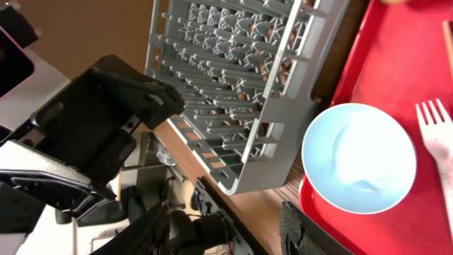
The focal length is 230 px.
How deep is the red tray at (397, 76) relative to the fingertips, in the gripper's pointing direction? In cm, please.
18.0 cm
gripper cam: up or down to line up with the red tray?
Up
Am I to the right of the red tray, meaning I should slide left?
Nope
